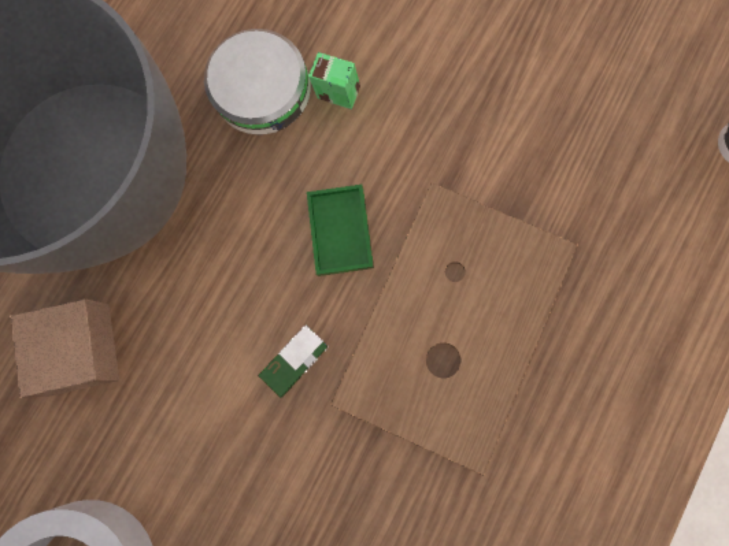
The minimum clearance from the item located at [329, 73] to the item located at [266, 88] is 0.7 cm.
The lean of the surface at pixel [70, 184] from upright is 90 deg.
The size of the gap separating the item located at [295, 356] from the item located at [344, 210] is 4.1 cm.
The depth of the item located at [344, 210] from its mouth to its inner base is 0.8 cm.
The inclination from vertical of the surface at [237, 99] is 90 deg.
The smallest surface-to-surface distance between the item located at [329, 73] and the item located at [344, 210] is 7.0 cm.
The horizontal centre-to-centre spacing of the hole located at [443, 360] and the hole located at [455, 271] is 7.1 cm.
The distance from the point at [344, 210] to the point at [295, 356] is 12.7 cm.
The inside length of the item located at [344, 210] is 6.4 cm.
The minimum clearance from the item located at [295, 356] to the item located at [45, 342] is 11.3 cm.
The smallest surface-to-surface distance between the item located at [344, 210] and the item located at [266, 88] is 6.2 cm.
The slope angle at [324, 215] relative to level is 0 deg.
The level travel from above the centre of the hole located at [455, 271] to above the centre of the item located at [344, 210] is 10.2 cm.
